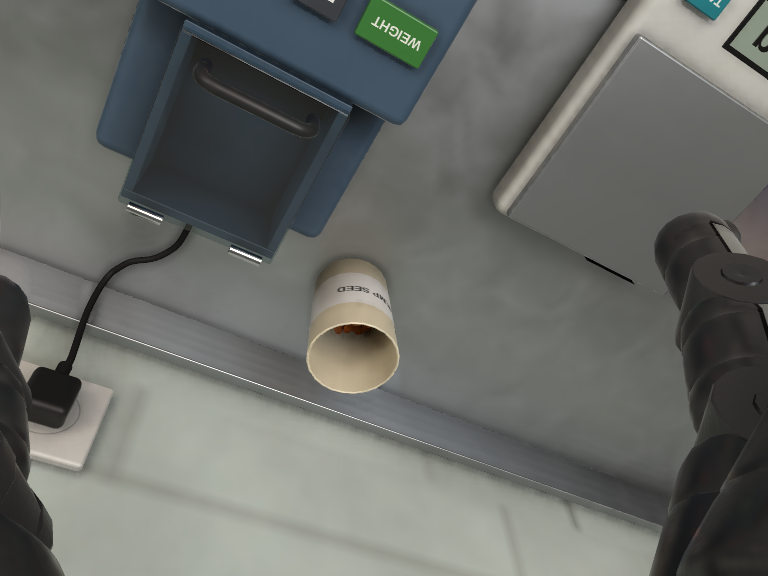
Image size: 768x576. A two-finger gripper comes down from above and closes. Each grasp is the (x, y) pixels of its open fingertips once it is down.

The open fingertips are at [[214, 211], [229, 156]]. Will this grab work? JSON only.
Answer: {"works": false, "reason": "misses"}

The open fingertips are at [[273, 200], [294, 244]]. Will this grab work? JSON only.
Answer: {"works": false, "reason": "misses"}

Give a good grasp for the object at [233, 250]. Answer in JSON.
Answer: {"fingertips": [[210, 228], [288, 244]]}

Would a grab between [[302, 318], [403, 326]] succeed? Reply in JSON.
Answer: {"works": true}

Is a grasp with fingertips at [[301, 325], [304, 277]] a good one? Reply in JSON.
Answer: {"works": false, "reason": "finger_hits_object"}

